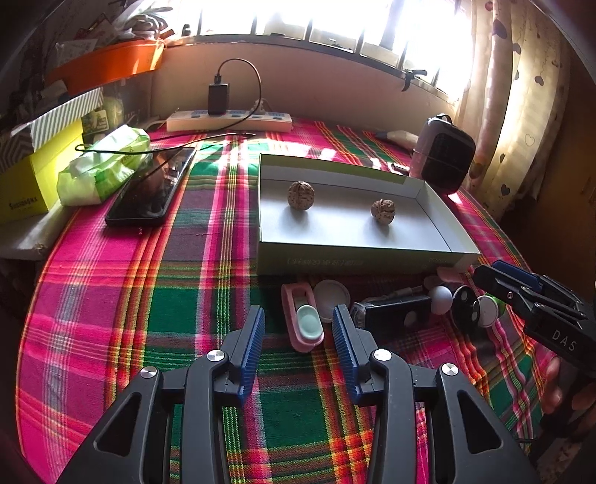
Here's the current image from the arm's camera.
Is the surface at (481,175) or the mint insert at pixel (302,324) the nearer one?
The mint insert at pixel (302,324)
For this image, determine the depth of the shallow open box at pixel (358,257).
Approximately 17.1 centimeters
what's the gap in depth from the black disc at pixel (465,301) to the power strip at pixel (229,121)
Approximately 20.3 centimeters
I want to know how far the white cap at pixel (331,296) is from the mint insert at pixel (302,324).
Approximately 3.4 centimeters
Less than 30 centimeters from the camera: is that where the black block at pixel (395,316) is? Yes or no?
Yes
